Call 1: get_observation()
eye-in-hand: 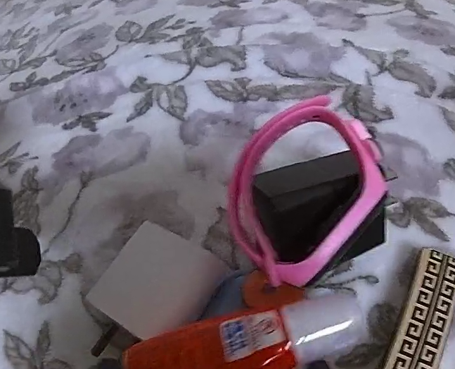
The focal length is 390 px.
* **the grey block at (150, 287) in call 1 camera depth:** 0.14 m
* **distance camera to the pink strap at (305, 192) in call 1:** 0.14 m
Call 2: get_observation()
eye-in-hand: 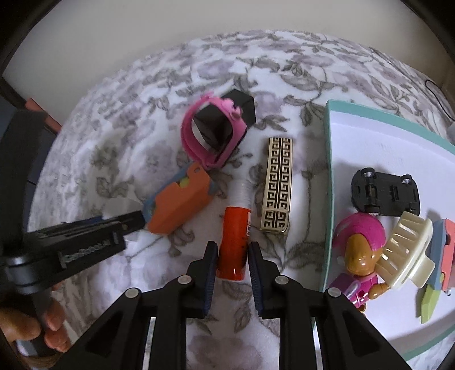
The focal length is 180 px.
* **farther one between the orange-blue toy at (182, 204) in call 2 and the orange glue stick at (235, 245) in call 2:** the orange-blue toy
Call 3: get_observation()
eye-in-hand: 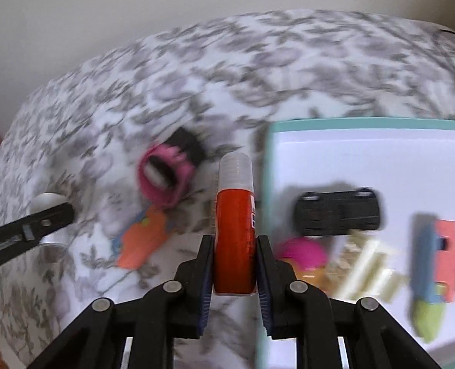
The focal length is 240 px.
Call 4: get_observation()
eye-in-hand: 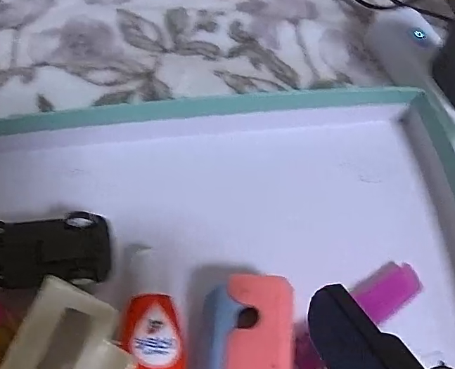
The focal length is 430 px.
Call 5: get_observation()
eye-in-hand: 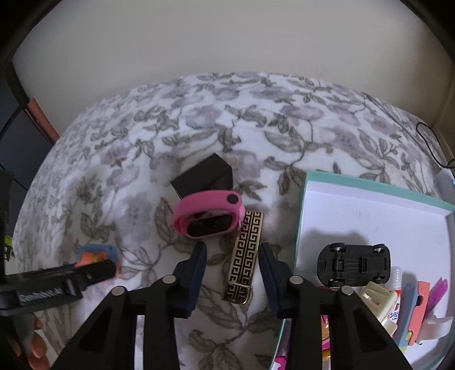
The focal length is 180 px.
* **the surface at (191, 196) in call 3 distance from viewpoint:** 0.23 m
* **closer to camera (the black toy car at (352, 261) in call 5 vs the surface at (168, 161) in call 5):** the black toy car at (352, 261) in call 5
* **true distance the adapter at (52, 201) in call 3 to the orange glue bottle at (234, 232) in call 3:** 0.16 m
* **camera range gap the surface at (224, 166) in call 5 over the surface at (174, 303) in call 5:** 0.09 m
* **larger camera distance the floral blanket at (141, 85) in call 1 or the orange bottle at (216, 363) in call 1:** the floral blanket
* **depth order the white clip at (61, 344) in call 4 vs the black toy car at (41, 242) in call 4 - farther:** the black toy car
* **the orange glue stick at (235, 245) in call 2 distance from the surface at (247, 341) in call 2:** 0.09 m
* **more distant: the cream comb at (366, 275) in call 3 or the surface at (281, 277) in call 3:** the cream comb at (366, 275) in call 3
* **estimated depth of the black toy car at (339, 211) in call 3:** 0.16 m
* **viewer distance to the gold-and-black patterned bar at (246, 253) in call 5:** 0.14 m
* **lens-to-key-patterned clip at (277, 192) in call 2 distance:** 0.13 m
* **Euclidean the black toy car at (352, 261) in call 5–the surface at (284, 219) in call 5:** 0.08 m
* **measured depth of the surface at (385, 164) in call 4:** 0.26 m
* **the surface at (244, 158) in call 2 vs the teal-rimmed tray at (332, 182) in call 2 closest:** the teal-rimmed tray at (332, 182) in call 2
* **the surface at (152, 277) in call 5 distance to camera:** 0.15 m
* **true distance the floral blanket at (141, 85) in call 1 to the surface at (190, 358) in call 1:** 0.22 m
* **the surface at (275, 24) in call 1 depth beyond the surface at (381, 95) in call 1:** 0.08 m
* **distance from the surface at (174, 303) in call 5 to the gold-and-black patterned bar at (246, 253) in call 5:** 0.08 m
